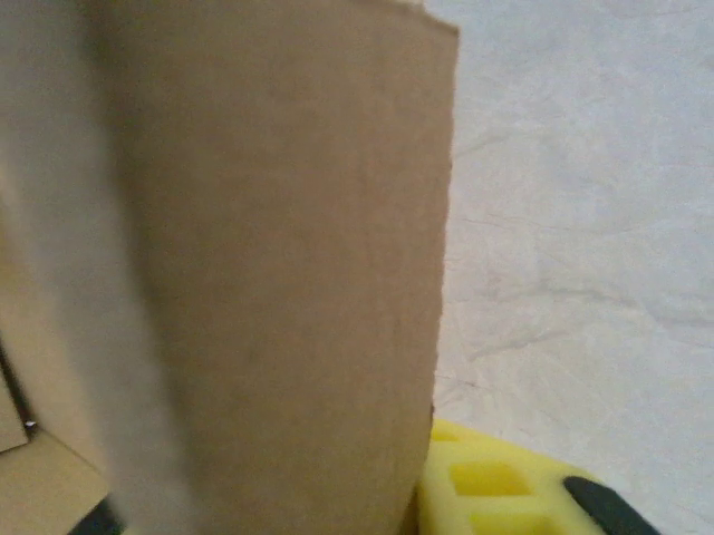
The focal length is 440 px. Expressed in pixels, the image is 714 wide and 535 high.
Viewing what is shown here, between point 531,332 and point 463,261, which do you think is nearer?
point 531,332

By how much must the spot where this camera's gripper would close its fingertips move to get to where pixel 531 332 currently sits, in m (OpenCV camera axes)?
(0.117, 0.007, 0.195)

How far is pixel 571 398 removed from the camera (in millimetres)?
274

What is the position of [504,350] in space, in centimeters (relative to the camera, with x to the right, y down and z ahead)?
(10.3, 5.5, 29.3)

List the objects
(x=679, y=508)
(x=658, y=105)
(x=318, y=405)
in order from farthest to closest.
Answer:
(x=658, y=105), (x=679, y=508), (x=318, y=405)

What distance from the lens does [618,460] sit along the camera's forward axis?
0.260 m

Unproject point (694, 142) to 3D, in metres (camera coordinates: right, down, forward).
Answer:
(0.206, -0.076, 0.261)

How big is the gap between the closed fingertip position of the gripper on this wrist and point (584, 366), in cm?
23.2

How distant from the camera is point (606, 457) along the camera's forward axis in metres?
0.262

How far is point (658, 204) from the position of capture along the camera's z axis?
0.265 m

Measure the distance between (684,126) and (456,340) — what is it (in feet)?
0.633

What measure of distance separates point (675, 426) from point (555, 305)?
0.303 feet

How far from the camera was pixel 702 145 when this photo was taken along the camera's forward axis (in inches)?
10.22

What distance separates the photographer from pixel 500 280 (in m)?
0.300

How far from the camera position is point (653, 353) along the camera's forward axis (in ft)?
0.847

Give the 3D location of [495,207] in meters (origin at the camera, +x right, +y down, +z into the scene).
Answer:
(0.101, -0.043, 0.306)

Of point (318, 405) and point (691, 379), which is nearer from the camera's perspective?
point (318, 405)

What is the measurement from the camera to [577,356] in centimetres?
27.5

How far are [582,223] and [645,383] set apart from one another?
10.4 cm

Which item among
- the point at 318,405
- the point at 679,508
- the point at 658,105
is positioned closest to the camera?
the point at 318,405

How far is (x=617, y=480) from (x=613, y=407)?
0.140ft

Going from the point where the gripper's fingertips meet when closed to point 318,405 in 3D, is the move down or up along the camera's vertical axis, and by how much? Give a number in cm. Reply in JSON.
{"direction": "up", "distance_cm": 2.1}

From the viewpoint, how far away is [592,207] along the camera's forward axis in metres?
0.280

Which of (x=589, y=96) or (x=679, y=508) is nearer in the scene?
(x=679, y=508)

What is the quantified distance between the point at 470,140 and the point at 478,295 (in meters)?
0.113

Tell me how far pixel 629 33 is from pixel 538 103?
0.067 m

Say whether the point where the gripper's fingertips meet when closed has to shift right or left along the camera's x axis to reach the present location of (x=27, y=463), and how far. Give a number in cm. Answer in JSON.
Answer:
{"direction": "left", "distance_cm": 14.4}
